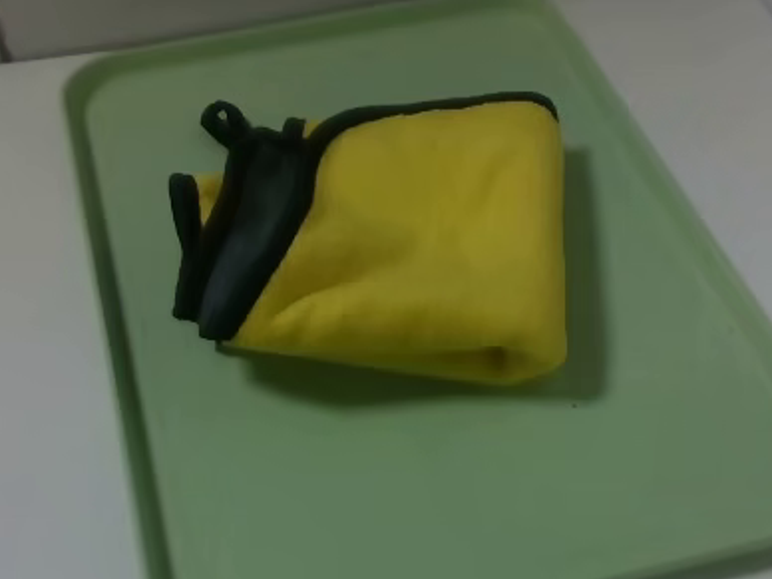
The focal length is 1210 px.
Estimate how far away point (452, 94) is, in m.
0.631
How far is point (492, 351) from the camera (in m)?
0.487
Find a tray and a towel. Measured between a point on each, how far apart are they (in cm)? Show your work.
Tray: at (494, 524), depth ≈ 45.9 cm
Towel: at (404, 241), depth ≈ 50.3 cm
Gap across the image ≈ 11.9 cm
Depth gap = 50.3 − 45.9 = 4.4 cm
Straight-line distance = √(gap across the image² + depth gap²) = √(11.9² + 4.4²) = 12.7 cm
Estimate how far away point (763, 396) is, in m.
0.499
